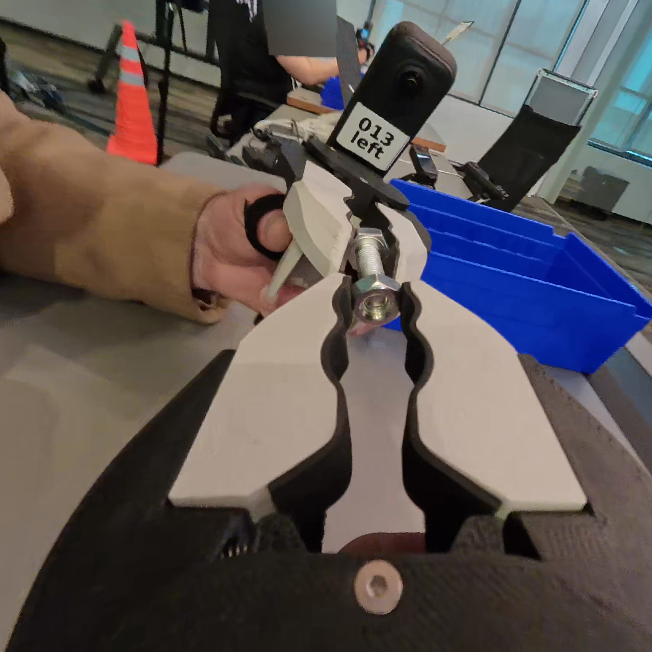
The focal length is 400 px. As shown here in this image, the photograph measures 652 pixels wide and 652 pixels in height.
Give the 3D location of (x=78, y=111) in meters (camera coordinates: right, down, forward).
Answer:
(-1.735, -1.555, 3.061)

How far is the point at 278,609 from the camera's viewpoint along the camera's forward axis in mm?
51

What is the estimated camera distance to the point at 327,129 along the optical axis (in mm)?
1507

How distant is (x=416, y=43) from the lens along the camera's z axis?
0.20 m

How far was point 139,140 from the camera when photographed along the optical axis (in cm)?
255.7

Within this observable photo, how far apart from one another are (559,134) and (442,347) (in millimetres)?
1300

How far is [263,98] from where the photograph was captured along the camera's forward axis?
2.07m

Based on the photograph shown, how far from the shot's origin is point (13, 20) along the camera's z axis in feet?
14.09

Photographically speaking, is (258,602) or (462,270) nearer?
(258,602)

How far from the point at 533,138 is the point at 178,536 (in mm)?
1446

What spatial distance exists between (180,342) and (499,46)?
5.48m

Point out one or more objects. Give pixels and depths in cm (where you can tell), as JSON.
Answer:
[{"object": "nut", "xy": [373, 299], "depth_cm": 13.5}, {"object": "worktop", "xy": [4, 371], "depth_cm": 28.4}, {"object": "blue bin", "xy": [520, 268]}]

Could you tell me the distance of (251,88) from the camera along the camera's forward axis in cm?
210.8

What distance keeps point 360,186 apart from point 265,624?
0.693ft

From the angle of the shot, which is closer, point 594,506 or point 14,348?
point 594,506

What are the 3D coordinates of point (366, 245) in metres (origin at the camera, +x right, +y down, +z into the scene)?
(0.017, -0.032, 0.153)

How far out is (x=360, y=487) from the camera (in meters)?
0.27
